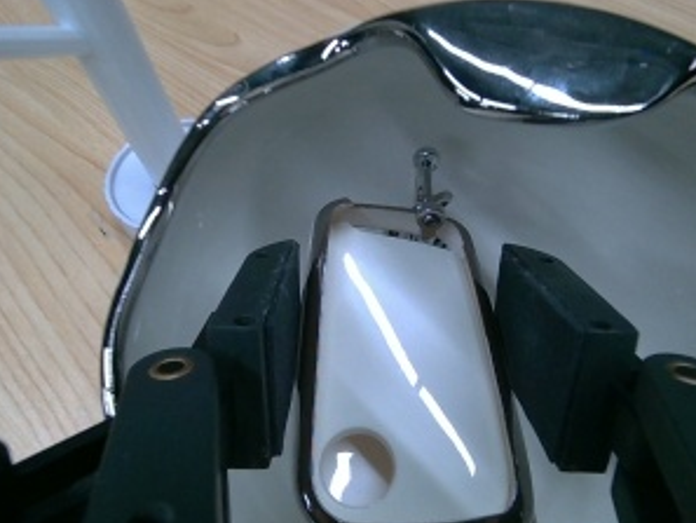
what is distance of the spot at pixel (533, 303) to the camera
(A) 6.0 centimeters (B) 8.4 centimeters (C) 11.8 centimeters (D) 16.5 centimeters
(B)

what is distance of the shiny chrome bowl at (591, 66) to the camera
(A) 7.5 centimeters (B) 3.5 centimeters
(A)

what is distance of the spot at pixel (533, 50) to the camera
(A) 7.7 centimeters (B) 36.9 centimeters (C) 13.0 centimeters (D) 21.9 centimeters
(A)

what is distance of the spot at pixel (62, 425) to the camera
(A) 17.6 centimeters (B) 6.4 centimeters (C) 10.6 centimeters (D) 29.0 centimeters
(A)

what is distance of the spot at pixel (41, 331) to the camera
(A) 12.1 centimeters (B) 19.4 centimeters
(B)

